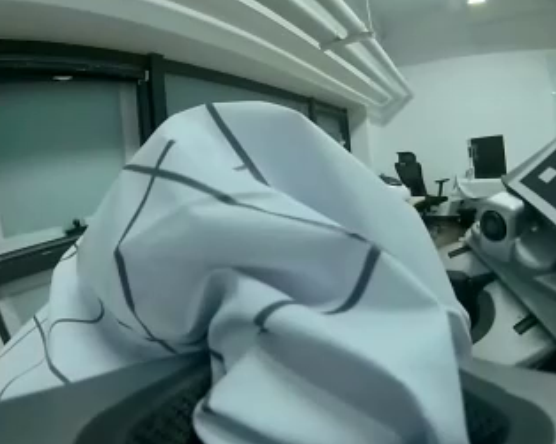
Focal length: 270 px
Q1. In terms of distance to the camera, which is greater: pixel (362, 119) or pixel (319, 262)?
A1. Pixel (362, 119).

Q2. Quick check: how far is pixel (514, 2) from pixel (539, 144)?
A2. ~2.02 m.

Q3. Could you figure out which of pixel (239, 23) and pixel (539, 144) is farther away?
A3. Pixel (539, 144).

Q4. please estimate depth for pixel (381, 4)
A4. ~2.82 m.

